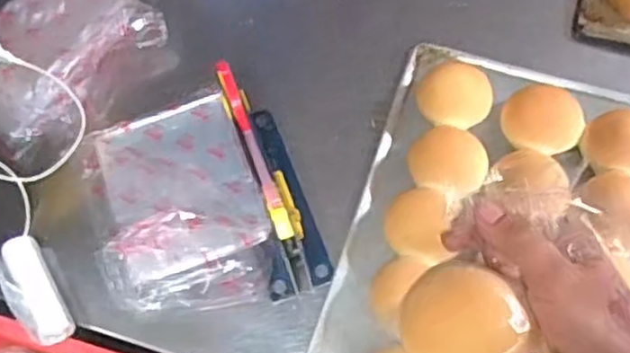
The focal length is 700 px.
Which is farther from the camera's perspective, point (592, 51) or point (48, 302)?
point (592, 51)

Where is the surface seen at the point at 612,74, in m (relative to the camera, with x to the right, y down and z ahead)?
(0.341, -0.118, 0.806)

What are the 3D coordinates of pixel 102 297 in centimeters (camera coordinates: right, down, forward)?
(-22.3, 12.7, 73.1)

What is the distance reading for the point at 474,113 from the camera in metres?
0.758

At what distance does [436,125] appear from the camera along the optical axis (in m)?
0.760

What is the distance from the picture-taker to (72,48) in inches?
31.86

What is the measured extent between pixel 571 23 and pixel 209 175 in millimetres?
456

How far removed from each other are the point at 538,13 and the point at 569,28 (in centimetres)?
3.9

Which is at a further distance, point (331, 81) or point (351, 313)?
point (331, 81)

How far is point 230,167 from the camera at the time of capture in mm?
778

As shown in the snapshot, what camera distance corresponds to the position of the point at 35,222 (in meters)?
0.757

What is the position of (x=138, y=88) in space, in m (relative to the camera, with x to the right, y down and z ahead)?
(-0.211, -0.105, 0.835)

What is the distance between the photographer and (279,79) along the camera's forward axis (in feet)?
2.689

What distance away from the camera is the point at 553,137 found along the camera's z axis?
74.2 cm

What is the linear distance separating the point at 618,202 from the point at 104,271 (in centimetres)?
52.9

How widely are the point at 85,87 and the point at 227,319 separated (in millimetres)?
315

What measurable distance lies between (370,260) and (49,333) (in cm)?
32.5

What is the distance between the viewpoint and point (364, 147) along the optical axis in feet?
2.545

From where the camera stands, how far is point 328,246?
2.388 ft

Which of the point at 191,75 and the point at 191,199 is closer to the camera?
the point at 191,199

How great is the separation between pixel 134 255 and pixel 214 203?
9.8cm
